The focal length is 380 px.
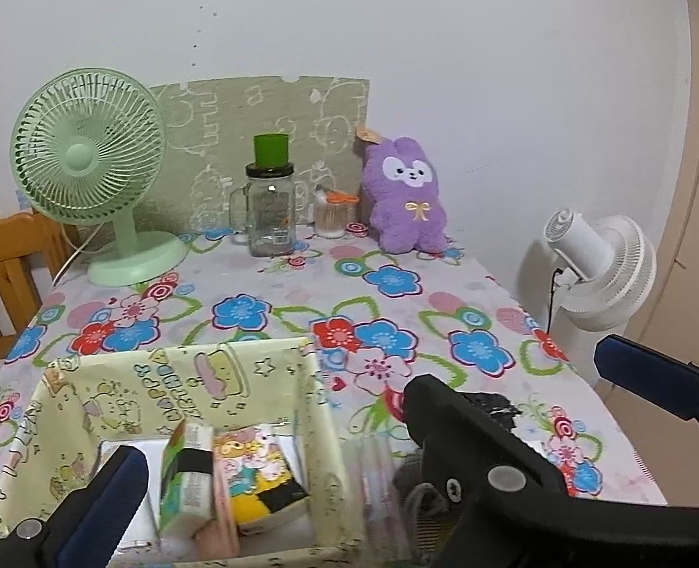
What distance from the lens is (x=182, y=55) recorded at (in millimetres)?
516

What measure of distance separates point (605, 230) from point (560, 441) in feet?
2.193

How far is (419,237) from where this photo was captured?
0.628m

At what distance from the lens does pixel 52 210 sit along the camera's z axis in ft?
1.267

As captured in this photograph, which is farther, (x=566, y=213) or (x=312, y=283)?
(x=566, y=213)

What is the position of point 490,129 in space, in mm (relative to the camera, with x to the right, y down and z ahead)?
(304, -335, 722)

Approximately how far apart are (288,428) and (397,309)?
0.817ft

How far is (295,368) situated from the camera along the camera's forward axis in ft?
0.843

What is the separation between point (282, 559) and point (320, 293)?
0.390 m

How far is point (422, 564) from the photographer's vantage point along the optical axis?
198 mm

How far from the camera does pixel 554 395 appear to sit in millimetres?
361

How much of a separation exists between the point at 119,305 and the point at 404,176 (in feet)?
1.606

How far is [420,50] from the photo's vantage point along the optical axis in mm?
611

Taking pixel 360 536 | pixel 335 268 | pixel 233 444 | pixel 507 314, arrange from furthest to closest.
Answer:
1. pixel 335 268
2. pixel 507 314
3. pixel 233 444
4. pixel 360 536

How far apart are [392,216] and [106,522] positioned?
1.942ft

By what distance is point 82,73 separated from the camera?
0.317 metres

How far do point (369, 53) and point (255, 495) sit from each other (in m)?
0.688

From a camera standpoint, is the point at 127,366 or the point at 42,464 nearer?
the point at 42,464

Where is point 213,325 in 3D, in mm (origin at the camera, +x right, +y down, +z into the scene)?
(-159, 47, 421)

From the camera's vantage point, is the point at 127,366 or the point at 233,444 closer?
the point at 127,366

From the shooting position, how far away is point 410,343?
1.378 feet

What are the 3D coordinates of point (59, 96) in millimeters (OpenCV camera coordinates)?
(-329, -247, 313)

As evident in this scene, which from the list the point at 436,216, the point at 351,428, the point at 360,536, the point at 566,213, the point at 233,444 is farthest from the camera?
the point at 566,213
